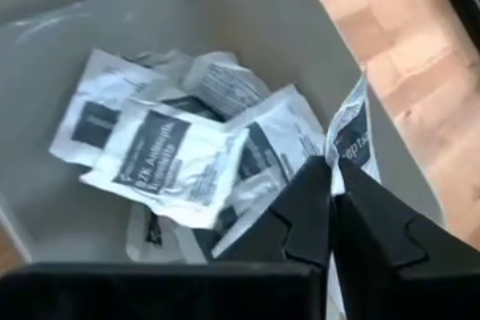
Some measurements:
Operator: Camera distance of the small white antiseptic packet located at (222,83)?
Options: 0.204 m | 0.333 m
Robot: 0.204 m
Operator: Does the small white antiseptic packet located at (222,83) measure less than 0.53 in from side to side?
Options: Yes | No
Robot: No
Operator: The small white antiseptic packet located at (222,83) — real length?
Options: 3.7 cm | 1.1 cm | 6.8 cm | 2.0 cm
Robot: 3.7 cm
